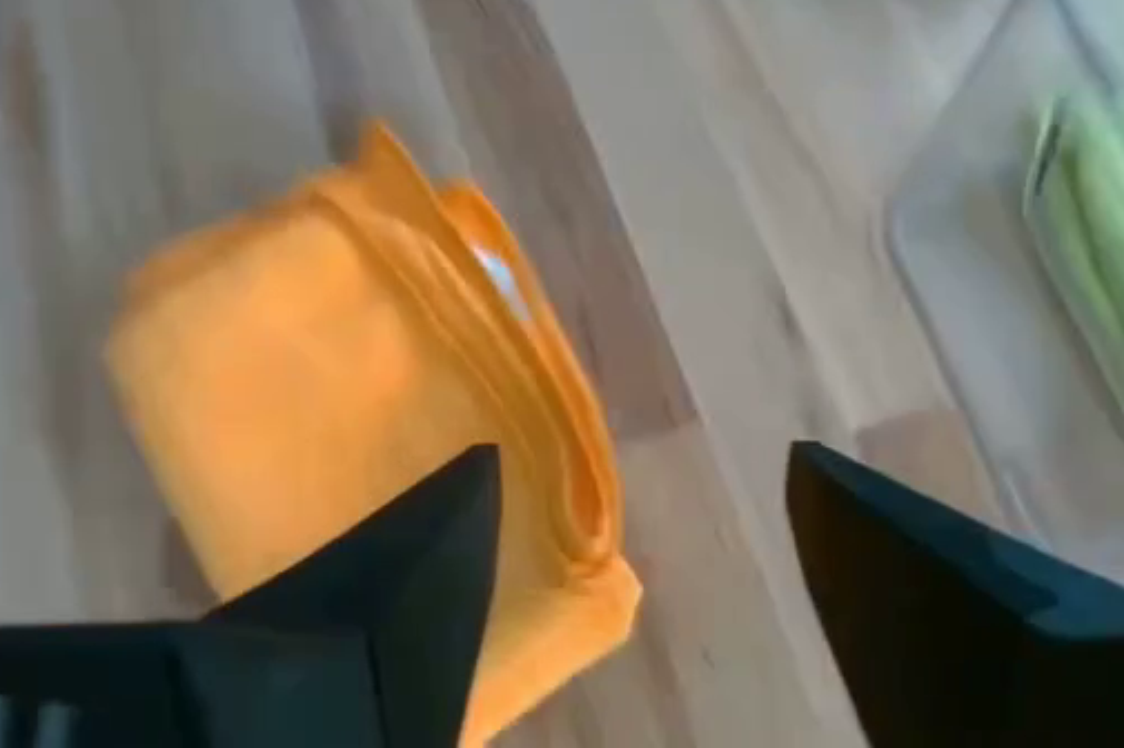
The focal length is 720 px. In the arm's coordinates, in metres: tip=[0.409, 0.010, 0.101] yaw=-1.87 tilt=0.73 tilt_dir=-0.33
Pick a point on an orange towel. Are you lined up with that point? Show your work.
Orange towel: at (330, 370)
Going straight down, the gripper lands at: (613, 536)
Offset right in the picture ~ -0.079 m
Offset up in the picture ~ 0.046 m
Picture right, in the arm's axes = (cos(yaw), sin(yaw)) = (cos(-1.87), sin(-1.87)) = (-0.295, -0.956)
Picture up, in the arm's axes = (-sin(yaw), cos(yaw)) = (0.956, -0.295)
Move = offset right * picture right + offset up * picture up = -0.079 * (-0.295, -0.956) + 0.046 * (0.956, -0.295) = (0.067, 0.062) m
Target = tip + move = (0.409, 0.010) + (0.067, 0.062) = (0.476, 0.072) m
Distance to move = sqrt(0.067**2 + 0.062**2) = 0.091 m
Lined up (within 0.02 m)? 0.091 >= 0.02, so no
